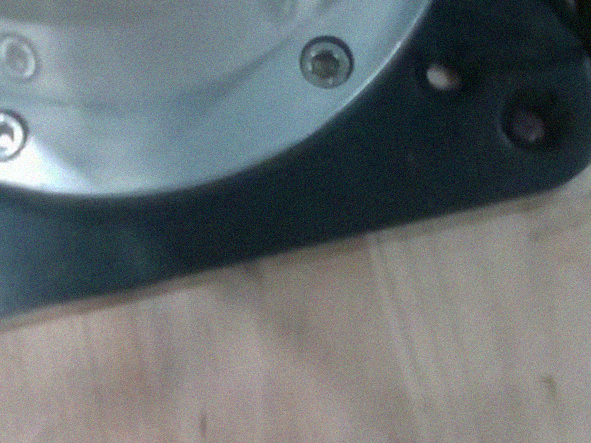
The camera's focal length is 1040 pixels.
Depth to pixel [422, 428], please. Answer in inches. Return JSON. {"result_in": 6.9}
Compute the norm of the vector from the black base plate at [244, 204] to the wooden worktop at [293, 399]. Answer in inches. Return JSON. {"result_in": 1.3}
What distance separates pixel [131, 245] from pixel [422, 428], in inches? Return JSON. {"result_in": 2.3}
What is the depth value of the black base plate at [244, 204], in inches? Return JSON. {"result_in": 6.9}
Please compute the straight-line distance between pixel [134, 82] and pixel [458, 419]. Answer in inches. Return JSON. {"result_in": 3.0}
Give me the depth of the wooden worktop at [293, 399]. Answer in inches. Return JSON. {"result_in": 6.9}
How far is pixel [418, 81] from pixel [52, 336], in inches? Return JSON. {"result_in": 3.0}
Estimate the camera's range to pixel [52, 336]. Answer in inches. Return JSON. {"result_in": 6.9}
